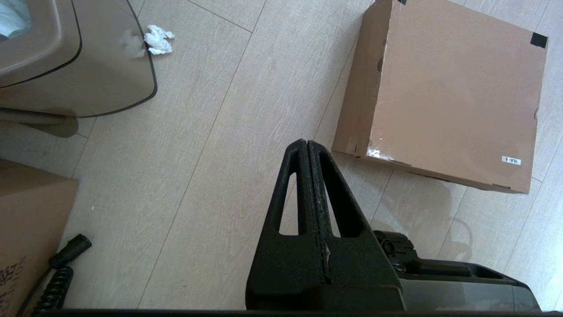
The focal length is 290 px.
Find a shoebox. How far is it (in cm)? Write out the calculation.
Location: (453, 92)
Endpoints: (352, 68), (536, 112)
Span in the image = √((536 - 352)² + (112 - 68)²) = 189 px
Real span ≈ 37.5 cm
Depth = focal length × real span / span in the image = 290 × 37.5 / 189 = 57.5 cm
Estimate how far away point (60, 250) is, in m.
0.578
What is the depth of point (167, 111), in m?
0.589
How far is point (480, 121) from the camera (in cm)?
54.0
